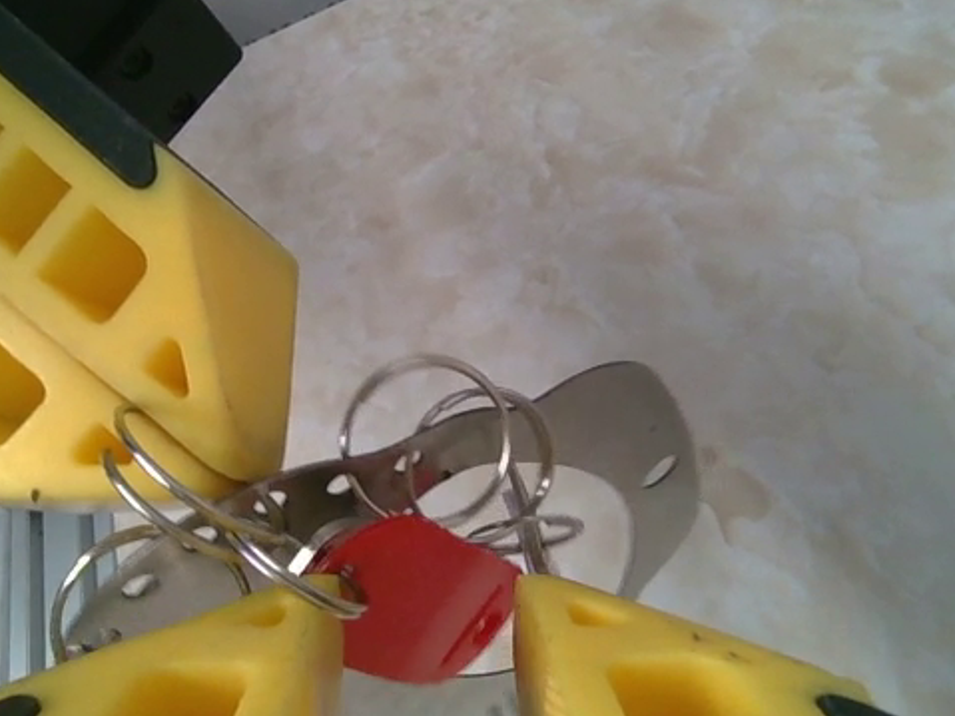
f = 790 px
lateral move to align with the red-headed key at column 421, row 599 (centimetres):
0.1 to the left
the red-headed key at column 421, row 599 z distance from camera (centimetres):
10.4
